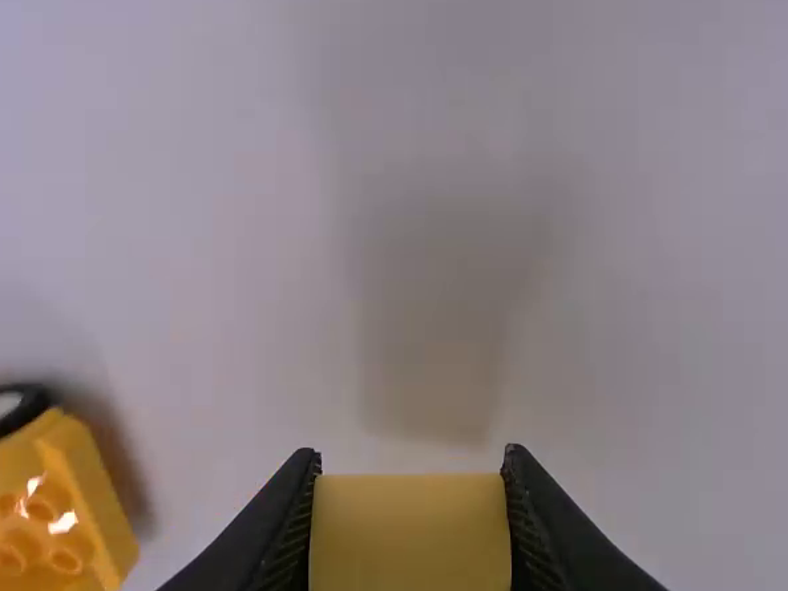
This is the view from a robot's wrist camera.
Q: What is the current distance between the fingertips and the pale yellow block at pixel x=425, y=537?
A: 14 millimeters
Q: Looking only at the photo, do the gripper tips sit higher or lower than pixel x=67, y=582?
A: higher
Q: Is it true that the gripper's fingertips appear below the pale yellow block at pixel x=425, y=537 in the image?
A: no
